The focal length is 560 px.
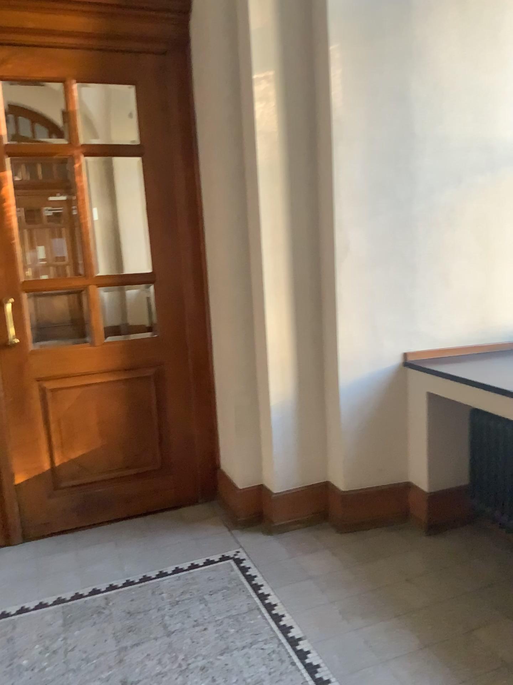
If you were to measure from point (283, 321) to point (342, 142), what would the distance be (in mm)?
955

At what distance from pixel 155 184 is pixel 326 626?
2.38m

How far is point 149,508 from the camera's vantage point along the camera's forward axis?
3.43 metres

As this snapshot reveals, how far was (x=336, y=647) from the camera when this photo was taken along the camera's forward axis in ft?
7.16

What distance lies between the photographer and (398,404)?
10.1 feet

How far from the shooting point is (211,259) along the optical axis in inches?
122

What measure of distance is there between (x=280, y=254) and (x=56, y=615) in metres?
2.00

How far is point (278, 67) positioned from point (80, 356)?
1.86m

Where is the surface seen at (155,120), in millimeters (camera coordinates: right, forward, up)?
(-557, 3131, 1189)

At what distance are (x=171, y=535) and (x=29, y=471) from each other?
87cm

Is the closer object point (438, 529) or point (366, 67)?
point (366, 67)

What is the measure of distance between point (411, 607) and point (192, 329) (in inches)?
73.0

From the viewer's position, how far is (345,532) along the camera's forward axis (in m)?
3.04

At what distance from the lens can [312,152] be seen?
2928 millimetres

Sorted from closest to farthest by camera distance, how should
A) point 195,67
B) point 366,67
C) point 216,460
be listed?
point 366,67 → point 195,67 → point 216,460

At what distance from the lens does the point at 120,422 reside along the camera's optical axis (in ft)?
10.9

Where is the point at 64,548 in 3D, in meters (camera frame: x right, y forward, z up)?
(-1.03, 3.03, -1.14)

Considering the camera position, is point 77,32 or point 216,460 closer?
point 77,32

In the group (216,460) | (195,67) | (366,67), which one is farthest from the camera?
(216,460)

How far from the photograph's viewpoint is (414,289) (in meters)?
3.03

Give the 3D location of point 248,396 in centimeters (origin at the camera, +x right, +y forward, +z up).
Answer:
(-4, 316, -34)

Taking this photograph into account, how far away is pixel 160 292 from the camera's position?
3303mm

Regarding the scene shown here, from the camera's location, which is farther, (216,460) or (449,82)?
(216,460)
